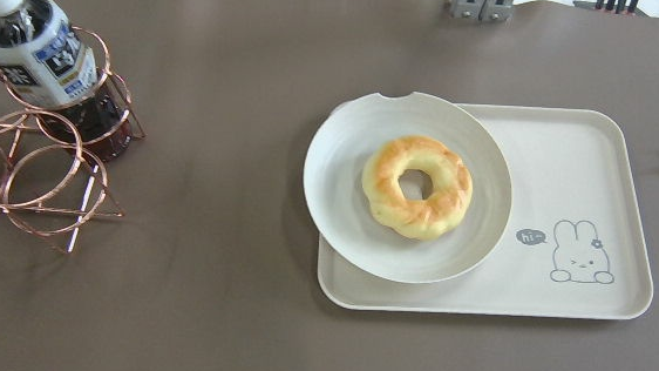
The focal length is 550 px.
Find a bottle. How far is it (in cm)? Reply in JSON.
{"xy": [29, 39], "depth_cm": 38.0}
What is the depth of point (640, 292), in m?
0.50
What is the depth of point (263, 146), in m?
0.56
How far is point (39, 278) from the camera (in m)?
0.50
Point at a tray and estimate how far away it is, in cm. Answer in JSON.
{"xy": [575, 209], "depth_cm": 53.6}
